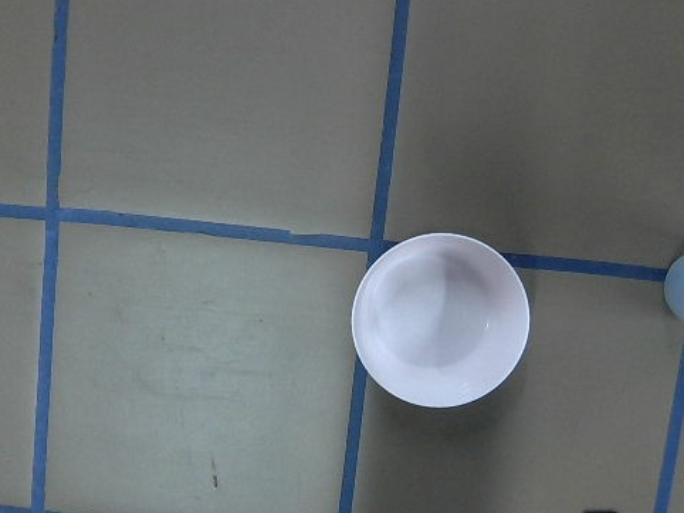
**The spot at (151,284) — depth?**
48.8cm

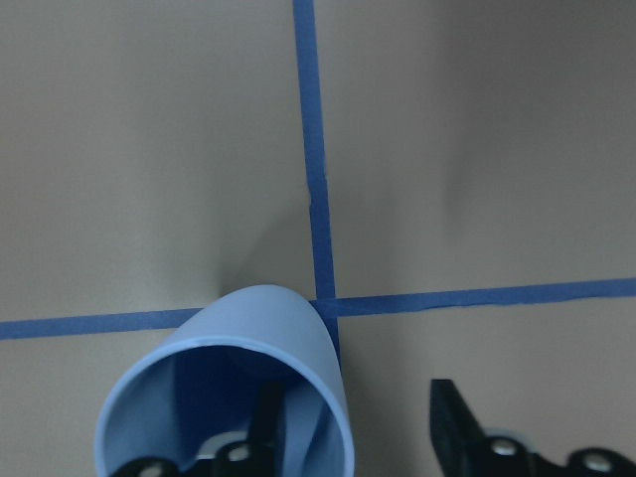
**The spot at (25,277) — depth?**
24.4cm

